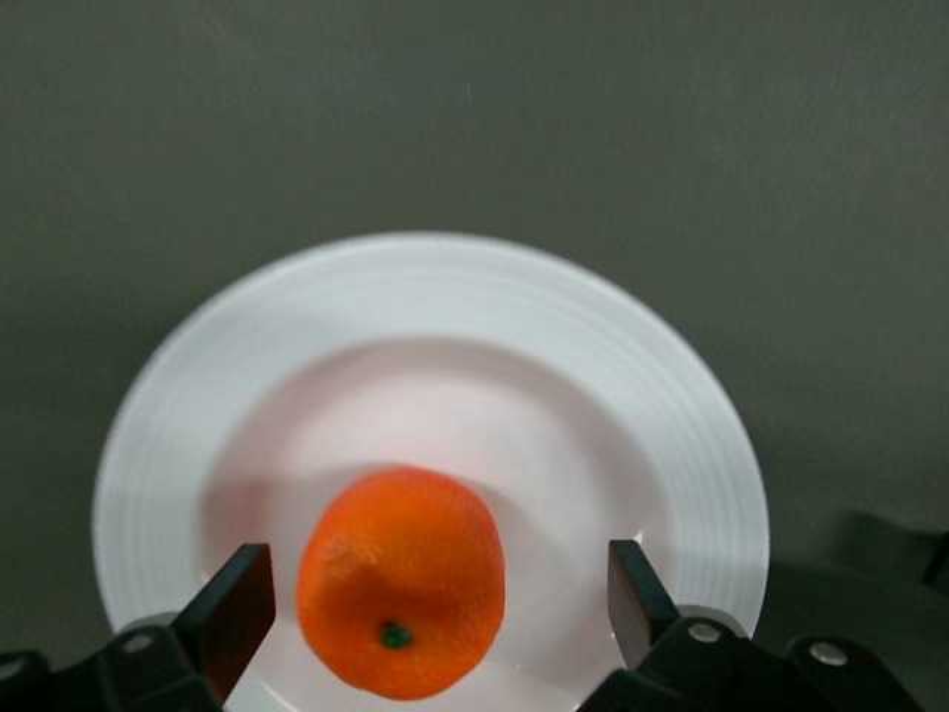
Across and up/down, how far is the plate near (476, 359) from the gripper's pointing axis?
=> right 10 millimetres / up 61 millimetres
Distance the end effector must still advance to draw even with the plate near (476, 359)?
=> 30 millimetres
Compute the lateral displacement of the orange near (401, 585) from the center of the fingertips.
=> left 11 millimetres
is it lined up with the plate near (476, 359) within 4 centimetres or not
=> no
